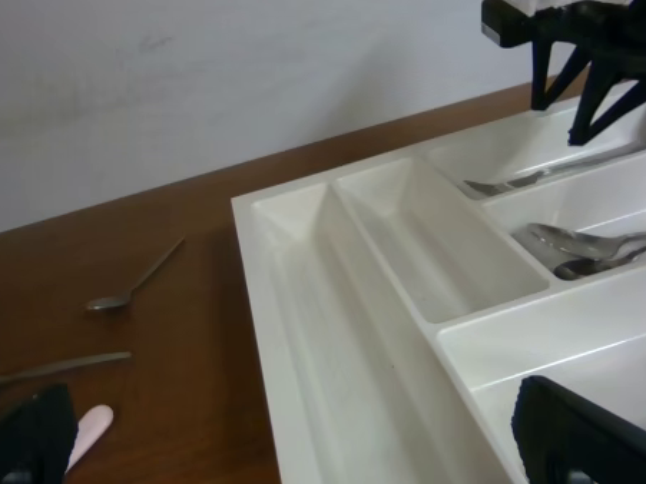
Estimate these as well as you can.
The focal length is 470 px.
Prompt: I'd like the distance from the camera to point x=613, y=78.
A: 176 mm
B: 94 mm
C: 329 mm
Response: C

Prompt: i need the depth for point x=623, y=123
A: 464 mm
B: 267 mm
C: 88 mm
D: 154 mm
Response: A

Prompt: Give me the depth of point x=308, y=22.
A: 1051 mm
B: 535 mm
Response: B

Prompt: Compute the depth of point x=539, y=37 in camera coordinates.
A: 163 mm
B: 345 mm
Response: B

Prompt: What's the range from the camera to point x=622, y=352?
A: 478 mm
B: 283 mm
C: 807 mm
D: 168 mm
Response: B

